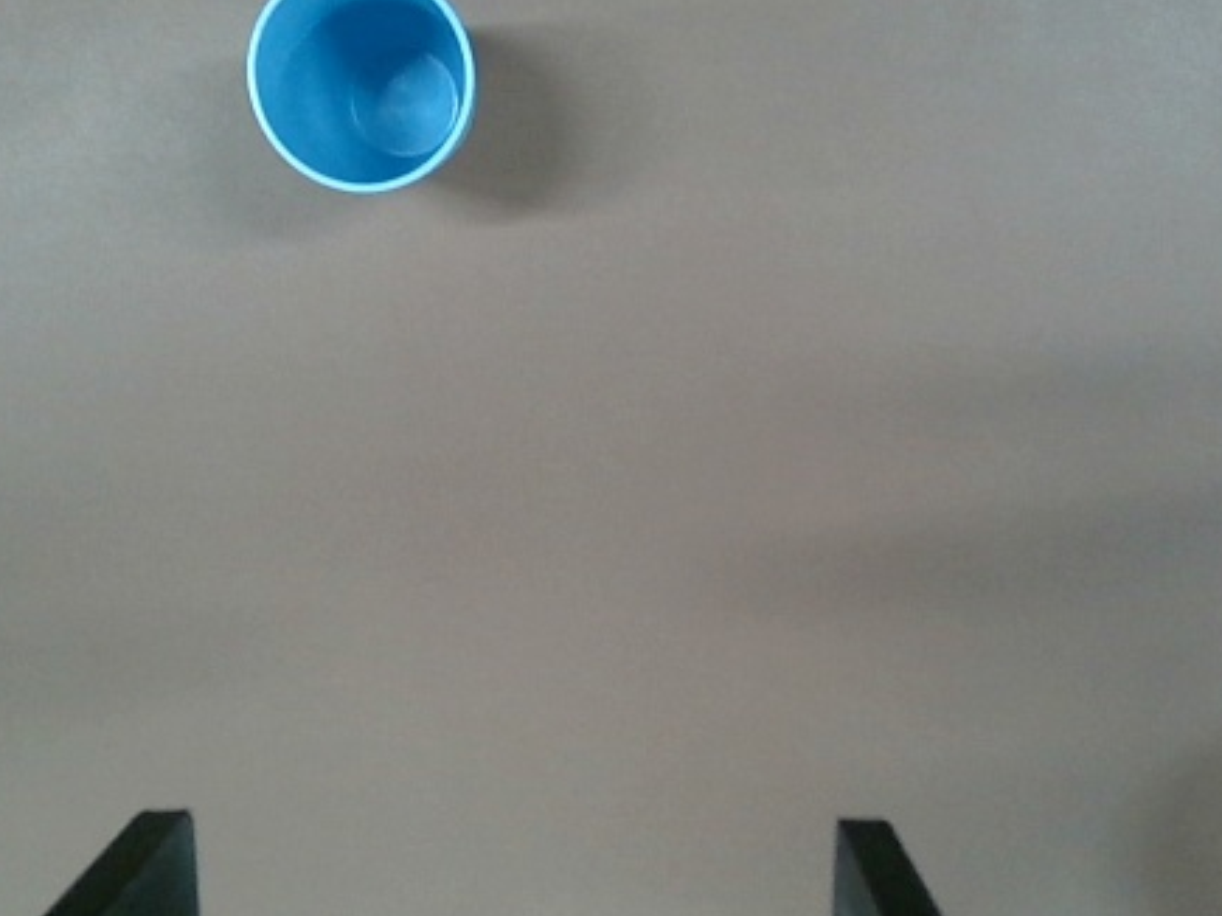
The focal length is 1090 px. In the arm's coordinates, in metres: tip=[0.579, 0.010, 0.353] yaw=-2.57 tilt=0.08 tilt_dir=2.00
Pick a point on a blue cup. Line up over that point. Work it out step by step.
Blue cup: at (360, 77)
Spot straight below the gripper: (574, 426)
Gap right in the image ≈ -0.089 m
Gap up in the image ≈ 0.156 m
Image right, in the arm's axes = (cos(yaw), sin(yaw)) = (cos(-2.57), sin(-2.57)) = (-0.841, -0.541)
Image up, in the arm's axes = (-sin(yaw), cos(yaw)) = (0.541, -0.841)
Move = gap right × image right + gap up × image up = -0.089 × (-0.841, -0.541) + 0.156 × (0.541, -0.841) = (0.159, -0.083) m
New position = tip + move = (0.579, 0.010) + (0.159, -0.083) = (0.738, -0.073) m
Length of the move = √(0.159² + (-0.083)²) = 0.179 m
Already lined up (within 0.02 m)? 0.179 ≥ 0.02, so no
